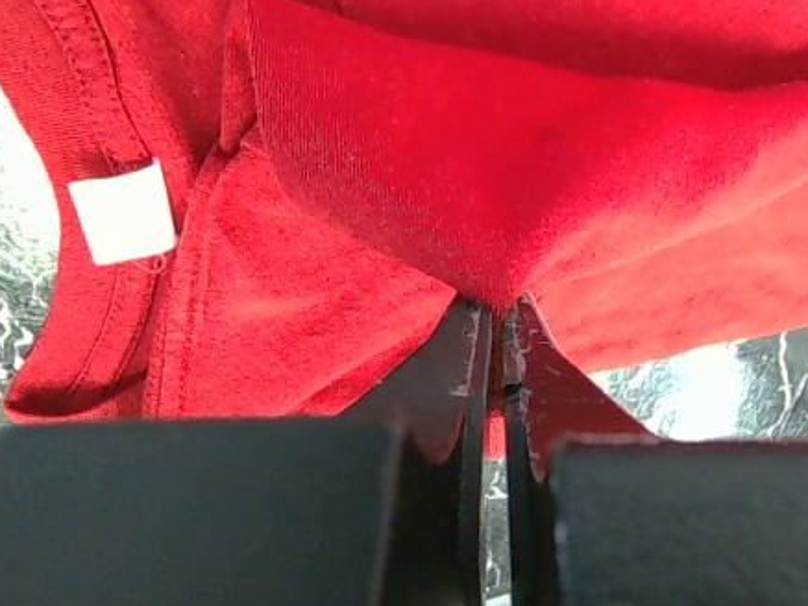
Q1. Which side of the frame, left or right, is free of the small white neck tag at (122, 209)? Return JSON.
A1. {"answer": "right"}

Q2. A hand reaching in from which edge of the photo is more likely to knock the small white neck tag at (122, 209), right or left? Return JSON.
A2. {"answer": "left"}

